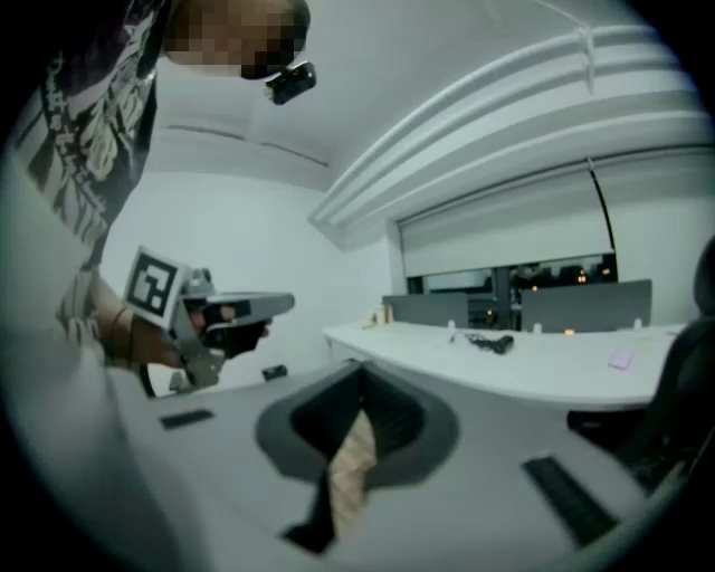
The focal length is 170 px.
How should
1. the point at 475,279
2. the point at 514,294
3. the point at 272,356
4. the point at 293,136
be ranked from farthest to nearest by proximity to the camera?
the point at 293,136 > the point at 272,356 > the point at 475,279 > the point at 514,294

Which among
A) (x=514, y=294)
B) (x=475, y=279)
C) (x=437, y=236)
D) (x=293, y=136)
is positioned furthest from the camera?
(x=293, y=136)

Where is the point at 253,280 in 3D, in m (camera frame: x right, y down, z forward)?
(-1.132, -0.016, 1.563)

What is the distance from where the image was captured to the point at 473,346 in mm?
738

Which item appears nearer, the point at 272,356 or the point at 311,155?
the point at 272,356

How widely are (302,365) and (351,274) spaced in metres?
1.28

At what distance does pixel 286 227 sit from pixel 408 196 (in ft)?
4.52

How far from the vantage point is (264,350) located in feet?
5.16

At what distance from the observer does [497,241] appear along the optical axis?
1.02 m

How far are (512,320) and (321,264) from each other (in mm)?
2019

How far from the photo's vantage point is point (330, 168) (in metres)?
2.33

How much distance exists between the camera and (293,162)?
192.5 cm

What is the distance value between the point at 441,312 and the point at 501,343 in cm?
54.0

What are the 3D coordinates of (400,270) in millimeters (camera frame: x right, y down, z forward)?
(395, -120, 1717)

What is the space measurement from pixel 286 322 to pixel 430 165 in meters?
2.02

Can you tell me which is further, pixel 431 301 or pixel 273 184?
pixel 273 184

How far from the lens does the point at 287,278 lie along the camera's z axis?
1792mm

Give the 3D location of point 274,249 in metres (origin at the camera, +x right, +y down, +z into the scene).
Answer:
(-0.975, -0.363, 1.720)

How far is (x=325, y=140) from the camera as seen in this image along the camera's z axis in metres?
2.01

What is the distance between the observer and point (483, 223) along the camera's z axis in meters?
1.09

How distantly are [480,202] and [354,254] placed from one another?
146.6 cm

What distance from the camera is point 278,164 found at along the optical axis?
5.909 feet

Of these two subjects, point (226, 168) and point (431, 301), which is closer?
point (431, 301)
